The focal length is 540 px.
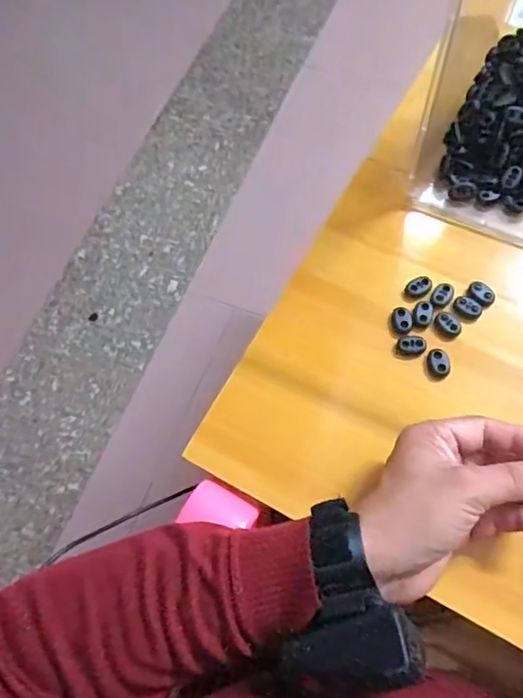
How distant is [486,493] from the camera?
0.947ft

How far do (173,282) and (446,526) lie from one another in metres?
0.822

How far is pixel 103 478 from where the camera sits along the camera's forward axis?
930 mm

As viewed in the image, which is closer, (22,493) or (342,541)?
(342,541)

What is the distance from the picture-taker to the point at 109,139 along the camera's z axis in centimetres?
126.3

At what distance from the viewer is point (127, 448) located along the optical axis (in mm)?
965

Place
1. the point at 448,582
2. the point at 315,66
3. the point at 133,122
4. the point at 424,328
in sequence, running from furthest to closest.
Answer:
the point at 133,122
the point at 315,66
the point at 424,328
the point at 448,582

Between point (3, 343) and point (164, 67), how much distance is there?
87.9 cm

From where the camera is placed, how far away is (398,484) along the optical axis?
0.983 feet

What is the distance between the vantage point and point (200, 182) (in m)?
1.128

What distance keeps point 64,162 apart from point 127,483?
0.632 meters

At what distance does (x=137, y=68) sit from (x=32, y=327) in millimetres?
736

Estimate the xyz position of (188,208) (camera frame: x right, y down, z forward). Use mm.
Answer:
(-147, -284, 1106)

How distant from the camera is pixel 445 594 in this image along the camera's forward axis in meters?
0.349

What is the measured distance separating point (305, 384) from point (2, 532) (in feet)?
2.304

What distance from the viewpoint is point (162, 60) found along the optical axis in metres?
1.410

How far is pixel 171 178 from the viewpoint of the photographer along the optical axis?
1153 millimetres

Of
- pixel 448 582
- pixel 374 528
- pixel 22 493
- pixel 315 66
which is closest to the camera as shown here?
pixel 374 528

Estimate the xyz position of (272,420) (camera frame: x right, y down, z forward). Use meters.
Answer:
(0.008, 0.053, 0.399)

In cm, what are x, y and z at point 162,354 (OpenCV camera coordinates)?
(-17.8, 1.1, 99.3)

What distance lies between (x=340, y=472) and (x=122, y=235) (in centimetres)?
83.6

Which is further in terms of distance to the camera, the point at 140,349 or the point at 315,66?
the point at 315,66
